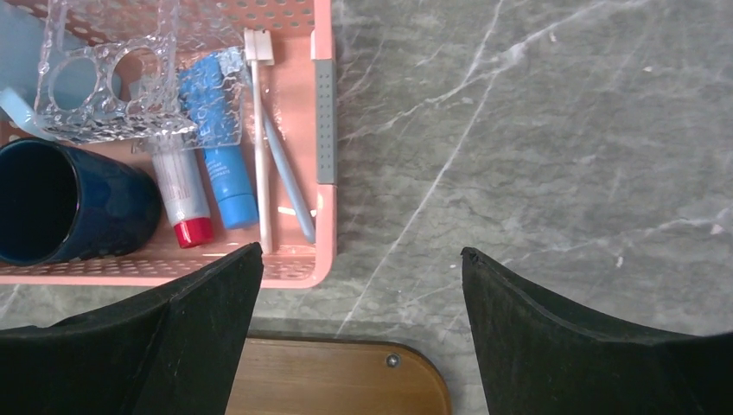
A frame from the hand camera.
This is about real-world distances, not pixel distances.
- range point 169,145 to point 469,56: 26 cm.
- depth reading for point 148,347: 8 cm.
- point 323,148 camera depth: 24 cm.
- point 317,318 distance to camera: 32 cm.
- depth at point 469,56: 31 cm.
